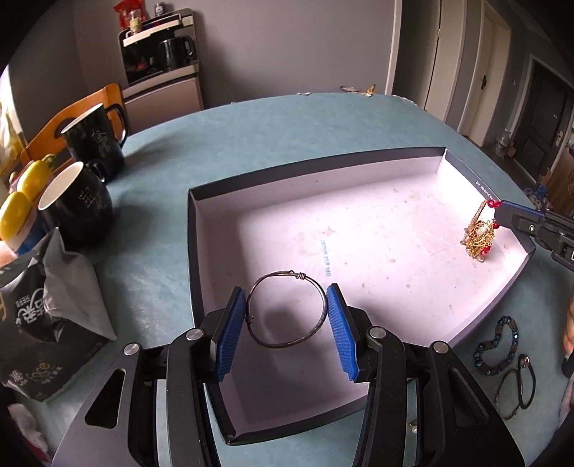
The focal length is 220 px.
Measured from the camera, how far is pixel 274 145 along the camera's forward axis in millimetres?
273

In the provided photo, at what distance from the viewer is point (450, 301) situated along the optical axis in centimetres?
13.4

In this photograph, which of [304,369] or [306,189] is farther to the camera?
[306,189]

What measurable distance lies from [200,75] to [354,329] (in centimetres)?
136.2

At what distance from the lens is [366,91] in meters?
1.270

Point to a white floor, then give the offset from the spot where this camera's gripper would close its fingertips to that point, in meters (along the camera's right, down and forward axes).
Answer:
(358, 223), offset (0.062, -0.047, 0.053)

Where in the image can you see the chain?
[479,236]

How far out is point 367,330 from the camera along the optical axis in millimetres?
79

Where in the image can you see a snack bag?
(47, 308)

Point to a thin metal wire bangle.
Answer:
[283,345]

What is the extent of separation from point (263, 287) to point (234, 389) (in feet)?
0.240

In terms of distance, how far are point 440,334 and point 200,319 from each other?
6.28 inches

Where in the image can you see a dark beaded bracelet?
(496, 345)

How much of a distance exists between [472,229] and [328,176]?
0.152 metres

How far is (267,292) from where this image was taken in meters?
0.148

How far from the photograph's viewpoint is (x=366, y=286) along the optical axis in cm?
14.8

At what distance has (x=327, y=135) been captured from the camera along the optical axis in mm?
291

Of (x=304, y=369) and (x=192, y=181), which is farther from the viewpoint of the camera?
(x=192, y=181)

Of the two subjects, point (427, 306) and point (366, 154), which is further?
point (366, 154)

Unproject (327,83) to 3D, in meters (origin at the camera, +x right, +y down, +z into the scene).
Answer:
(0.265, -1.008, 1.176)

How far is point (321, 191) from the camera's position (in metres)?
0.204

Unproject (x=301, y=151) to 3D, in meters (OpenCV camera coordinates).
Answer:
(0.018, -0.107, 0.261)
